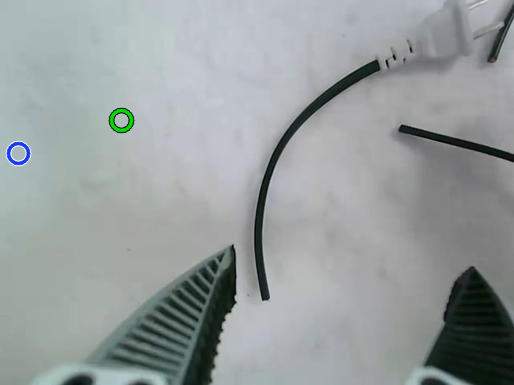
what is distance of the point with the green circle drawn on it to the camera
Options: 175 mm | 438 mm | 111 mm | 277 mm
175 mm
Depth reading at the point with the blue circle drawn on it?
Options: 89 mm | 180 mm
180 mm
